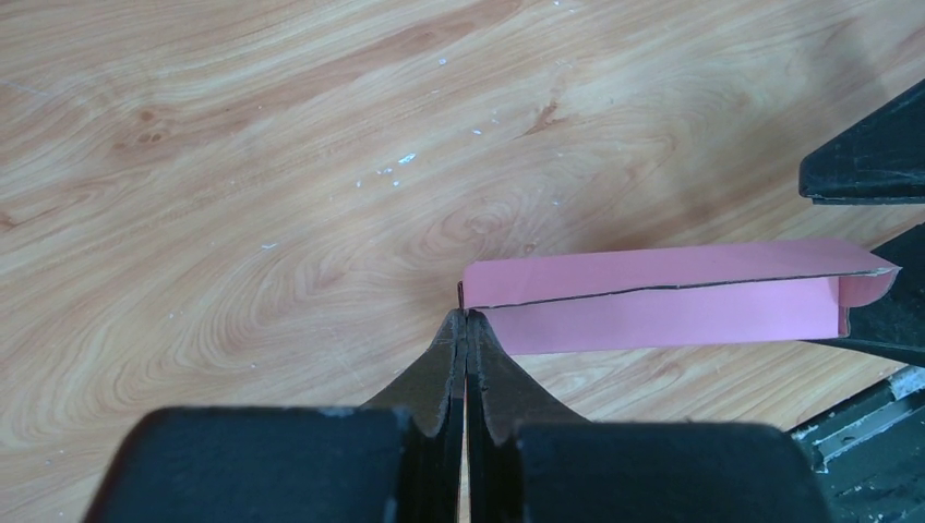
Q1. Let's figure out how wide the slim pink card box is. No need to be exact. Answer in a sentence.
A1. The width across the slim pink card box works out to 3 cm.

Q2. How long is the slim pink card box, measured along its longest visible side? No need to be exact. Answer in a sentence.
A2. The maximum extent of the slim pink card box is roughly 13 cm.

